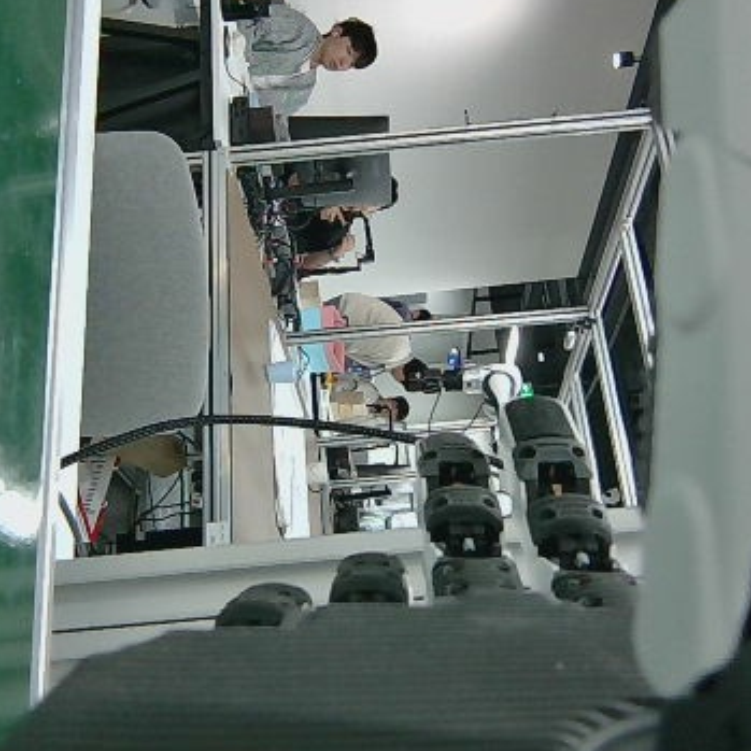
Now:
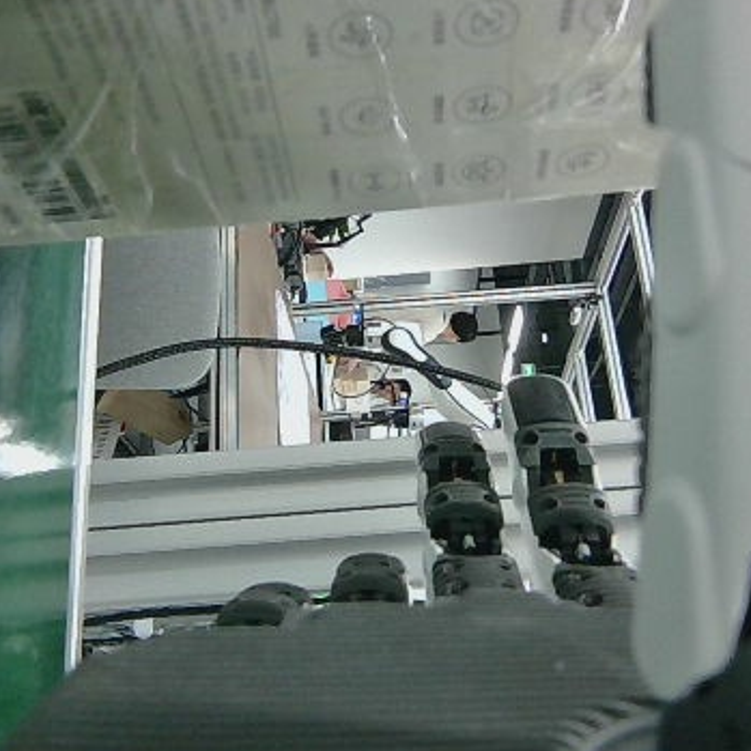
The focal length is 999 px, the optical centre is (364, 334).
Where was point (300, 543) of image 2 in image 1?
hidden
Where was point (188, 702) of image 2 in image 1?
on the gripper
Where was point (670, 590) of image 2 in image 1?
on the gripper
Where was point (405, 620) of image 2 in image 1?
on the gripper
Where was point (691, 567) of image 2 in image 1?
on the gripper
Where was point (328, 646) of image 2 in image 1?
on the gripper
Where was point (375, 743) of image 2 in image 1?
on the gripper
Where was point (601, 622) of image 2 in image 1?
on the gripper
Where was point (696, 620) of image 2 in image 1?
on the gripper
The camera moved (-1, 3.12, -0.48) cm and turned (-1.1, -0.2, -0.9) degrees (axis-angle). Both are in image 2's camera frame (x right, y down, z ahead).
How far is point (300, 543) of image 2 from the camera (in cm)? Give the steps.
Match in image 1: hidden, so can't triangulate
Depth ≈ 42.1 cm
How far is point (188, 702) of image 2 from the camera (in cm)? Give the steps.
Match in image 1: it moves with the camera, so can't triangulate
Depth ≈ 9.2 cm
